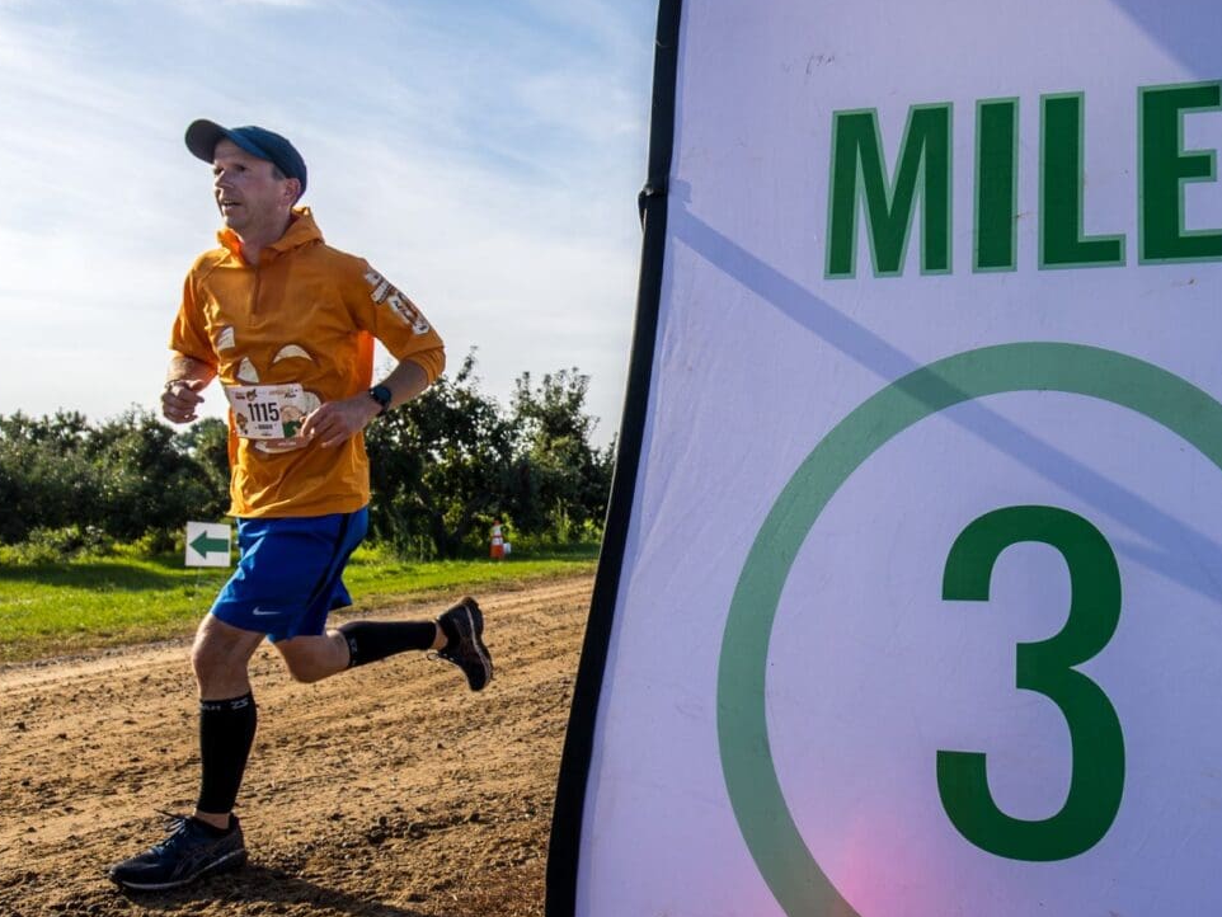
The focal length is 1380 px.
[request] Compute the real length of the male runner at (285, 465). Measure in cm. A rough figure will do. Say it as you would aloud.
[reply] One hundred sixty-four centimetres.
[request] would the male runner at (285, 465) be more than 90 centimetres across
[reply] No.
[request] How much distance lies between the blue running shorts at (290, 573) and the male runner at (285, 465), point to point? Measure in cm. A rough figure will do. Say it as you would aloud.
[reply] Twenty-five centimetres.
